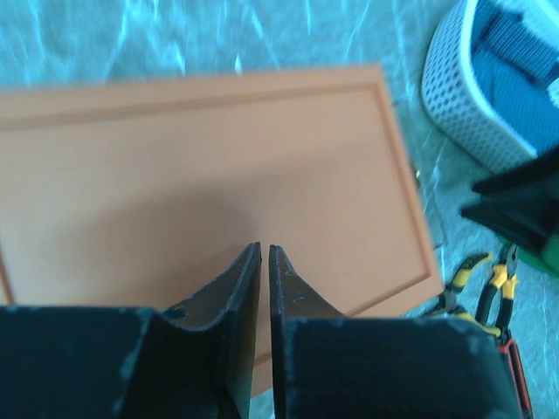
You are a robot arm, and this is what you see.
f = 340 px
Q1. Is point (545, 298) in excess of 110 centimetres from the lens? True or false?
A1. false

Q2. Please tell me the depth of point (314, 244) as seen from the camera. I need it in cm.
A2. Roughly 19.4 centimetres from the viewpoint.

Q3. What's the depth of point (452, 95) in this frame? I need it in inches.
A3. Roughly 16.2 inches from the viewpoint.

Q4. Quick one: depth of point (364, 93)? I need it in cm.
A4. 22.3 centimetres.

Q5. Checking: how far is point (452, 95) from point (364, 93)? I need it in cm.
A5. 25.1 centimetres

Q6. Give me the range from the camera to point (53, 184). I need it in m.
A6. That's 0.141 metres.

